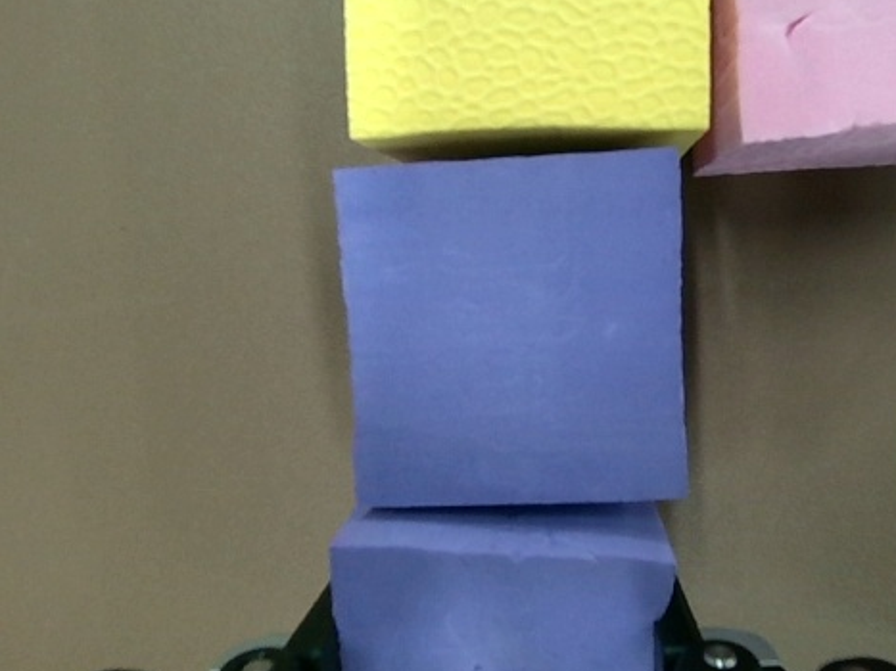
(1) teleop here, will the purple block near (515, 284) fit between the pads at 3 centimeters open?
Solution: No
